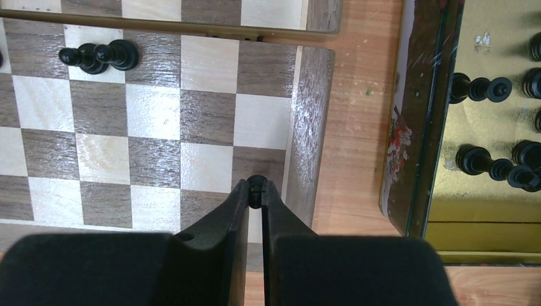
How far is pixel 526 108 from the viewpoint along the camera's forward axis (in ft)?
0.587

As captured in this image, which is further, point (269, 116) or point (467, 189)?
point (467, 189)

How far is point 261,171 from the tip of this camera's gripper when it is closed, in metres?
0.017

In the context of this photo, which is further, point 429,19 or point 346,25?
point 346,25

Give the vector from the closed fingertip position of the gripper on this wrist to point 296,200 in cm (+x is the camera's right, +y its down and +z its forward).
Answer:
(2.4, 1.1, 1.9)

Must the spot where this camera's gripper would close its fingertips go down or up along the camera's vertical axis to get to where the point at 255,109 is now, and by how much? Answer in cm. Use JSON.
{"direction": "up", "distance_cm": 4.3}

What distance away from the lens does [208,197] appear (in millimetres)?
168

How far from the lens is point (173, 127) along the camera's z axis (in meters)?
0.157

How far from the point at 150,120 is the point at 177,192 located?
1.78 inches

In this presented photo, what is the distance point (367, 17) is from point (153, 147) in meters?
0.150

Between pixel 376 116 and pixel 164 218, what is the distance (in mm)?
151

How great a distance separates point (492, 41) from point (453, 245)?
0.130 meters

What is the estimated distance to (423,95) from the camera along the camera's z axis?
0.141 metres

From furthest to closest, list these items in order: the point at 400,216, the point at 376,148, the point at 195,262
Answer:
the point at 376,148 → the point at 400,216 → the point at 195,262

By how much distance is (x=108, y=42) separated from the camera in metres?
0.145

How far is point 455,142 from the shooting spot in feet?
0.601

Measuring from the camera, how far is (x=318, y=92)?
0.498 feet

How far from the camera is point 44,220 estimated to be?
171 mm

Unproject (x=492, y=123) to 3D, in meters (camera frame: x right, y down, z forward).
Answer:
(0.150, -0.018, 0.181)

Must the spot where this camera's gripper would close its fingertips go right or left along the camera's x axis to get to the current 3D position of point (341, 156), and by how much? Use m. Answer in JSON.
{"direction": "right", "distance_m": 0.056}

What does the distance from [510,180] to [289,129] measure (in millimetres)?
124

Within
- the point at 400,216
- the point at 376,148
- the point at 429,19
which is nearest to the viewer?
the point at 429,19

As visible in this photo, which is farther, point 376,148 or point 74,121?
point 376,148

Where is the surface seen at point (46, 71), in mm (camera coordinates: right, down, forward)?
(-121, -44, 148)

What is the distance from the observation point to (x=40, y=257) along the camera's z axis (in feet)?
0.104

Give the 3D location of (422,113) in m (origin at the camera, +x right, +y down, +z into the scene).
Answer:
(0.081, -0.020, 0.143)

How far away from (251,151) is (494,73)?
0.162 metres
